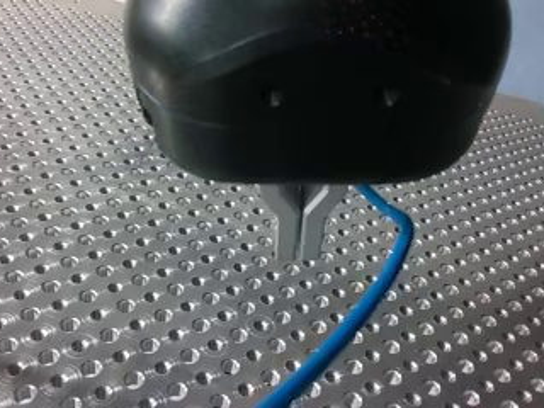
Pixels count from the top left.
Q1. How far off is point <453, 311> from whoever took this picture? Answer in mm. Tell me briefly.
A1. From where the picture was taken, point <453, 311> is about 314 mm away.

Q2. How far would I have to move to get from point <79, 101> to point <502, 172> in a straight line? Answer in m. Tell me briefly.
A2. distance from point <79, 101> to point <502, 172> is roughly 0.375 m

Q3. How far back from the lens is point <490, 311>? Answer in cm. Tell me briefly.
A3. The camera sees point <490, 311> at a depth of 31.6 cm.

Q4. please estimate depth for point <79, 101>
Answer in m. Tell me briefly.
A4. In camera coordinates, point <79, 101> has a depth of 0.434 m.

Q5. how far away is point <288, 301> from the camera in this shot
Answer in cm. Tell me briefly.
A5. From where the picture was taken, point <288, 301> is about 29.0 cm away.

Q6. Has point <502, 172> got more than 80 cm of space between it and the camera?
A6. No

